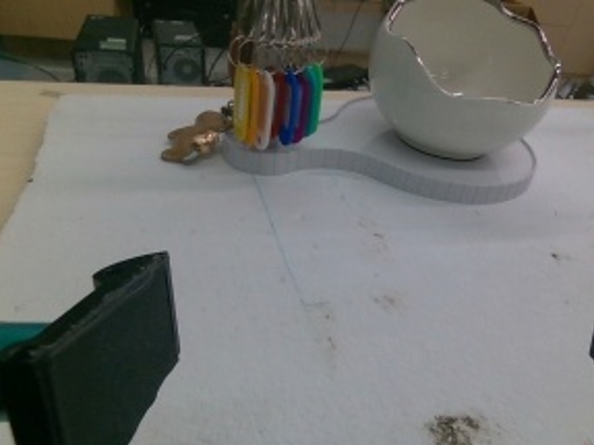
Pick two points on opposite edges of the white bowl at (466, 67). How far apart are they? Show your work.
Real size ≈ 12.7 cm
Opposite edges: (371, 79), (557, 79)
Size in the image = 557 − 371 = 186 px
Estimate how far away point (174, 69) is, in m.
1.52
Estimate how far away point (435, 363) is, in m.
0.20
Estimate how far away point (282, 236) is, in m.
0.25
